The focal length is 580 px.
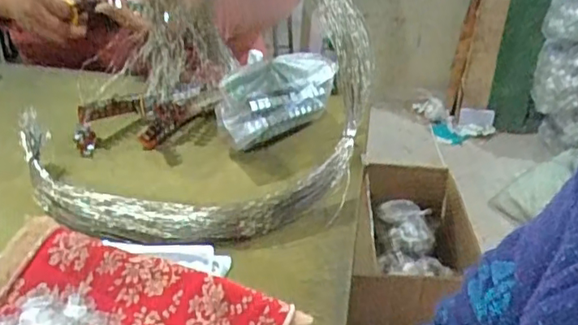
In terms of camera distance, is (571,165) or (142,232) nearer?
(142,232)

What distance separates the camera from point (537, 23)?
2024 mm

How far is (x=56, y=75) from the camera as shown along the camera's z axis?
0.853 metres

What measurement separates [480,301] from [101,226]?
338mm

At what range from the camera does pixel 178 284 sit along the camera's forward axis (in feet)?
1.345

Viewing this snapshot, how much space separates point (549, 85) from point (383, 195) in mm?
866

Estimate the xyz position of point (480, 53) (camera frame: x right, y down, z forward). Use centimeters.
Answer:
(65.6, -37.5, 199.5)

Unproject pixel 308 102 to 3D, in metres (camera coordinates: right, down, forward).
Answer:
(0.022, -0.069, 0.669)

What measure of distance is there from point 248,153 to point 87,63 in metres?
0.409

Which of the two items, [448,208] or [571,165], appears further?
[571,165]

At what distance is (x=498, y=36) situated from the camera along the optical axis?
1.974 m

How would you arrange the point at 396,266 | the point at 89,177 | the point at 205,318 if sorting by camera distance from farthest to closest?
the point at 396,266, the point at 89,177, the point at 205,318

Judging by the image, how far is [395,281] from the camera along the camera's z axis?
1.070 m

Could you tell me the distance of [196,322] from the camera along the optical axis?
0.400m

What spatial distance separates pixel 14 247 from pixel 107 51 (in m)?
0.476

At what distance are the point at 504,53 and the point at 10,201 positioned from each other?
181.8 cm

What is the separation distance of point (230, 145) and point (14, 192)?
22.7 cm

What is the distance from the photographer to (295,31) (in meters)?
1.573

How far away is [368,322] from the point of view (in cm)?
106.4

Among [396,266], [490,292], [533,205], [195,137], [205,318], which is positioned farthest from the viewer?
[533,205]

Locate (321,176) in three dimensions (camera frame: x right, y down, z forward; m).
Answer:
(0.031, 0.013, 0.543)

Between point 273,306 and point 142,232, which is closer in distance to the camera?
point 273,306

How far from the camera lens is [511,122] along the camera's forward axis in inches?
85.91
